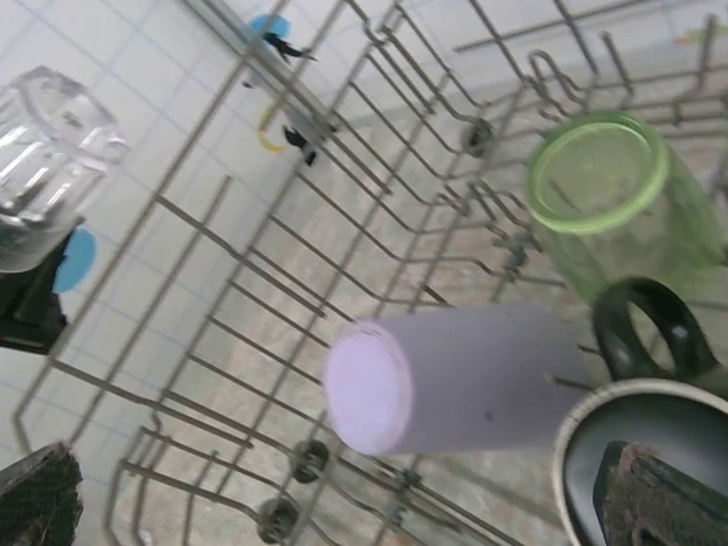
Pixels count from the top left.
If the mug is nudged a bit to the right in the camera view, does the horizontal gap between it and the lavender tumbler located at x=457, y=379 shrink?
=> No
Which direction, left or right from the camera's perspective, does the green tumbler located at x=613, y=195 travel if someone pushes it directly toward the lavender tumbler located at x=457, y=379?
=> Left
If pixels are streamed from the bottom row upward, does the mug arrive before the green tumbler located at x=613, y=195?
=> Yes
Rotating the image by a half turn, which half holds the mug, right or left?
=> Left
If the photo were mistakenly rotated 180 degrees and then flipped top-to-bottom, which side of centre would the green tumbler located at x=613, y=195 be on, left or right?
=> Left
